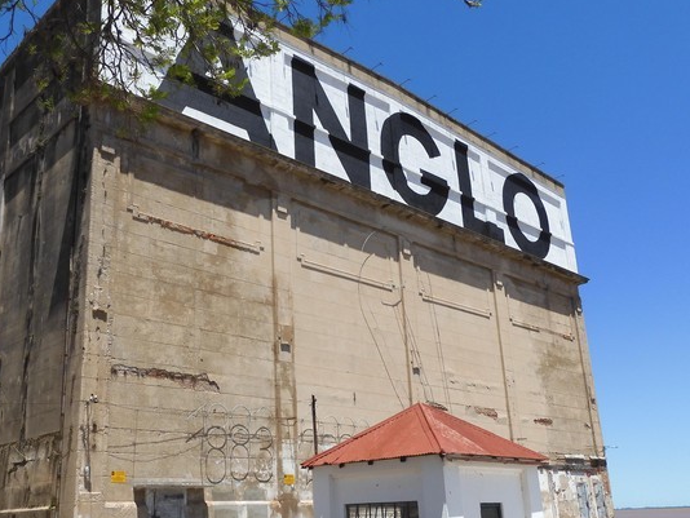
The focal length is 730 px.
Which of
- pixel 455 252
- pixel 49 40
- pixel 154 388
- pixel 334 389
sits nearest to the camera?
pixel 49 40

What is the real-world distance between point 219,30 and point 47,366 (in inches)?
723

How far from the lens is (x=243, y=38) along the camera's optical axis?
32.6 feet

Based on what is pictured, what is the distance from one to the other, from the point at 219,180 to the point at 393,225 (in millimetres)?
10681

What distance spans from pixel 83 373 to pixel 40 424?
3.53 m

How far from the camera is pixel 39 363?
2544 cm

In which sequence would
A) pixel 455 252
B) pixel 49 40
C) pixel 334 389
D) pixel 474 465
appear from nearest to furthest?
pixel 49 40 < pixel 474 465 < pixel 334 389 < pixel 455 252

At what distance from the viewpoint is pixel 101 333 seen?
77.5 ft

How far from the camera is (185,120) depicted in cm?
2807

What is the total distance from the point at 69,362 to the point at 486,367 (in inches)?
915

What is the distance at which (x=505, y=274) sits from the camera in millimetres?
43609

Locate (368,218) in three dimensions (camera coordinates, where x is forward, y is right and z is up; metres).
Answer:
(35.57, 1.13, 1.92)

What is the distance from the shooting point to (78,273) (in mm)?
24335

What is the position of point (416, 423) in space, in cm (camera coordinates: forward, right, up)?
(1252, 122, -280)

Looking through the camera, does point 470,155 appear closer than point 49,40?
No

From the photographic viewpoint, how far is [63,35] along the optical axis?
9616 millimetres

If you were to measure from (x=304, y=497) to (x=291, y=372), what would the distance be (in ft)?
15.9

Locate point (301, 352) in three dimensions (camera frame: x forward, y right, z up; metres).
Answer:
(29.85, -1.77, -3.81)

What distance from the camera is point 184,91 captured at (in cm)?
2859

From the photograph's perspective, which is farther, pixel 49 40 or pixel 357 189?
pixel 357 189

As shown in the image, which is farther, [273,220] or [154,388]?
[273,220]

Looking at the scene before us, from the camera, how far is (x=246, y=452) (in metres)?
26.4

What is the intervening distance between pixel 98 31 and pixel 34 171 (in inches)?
875
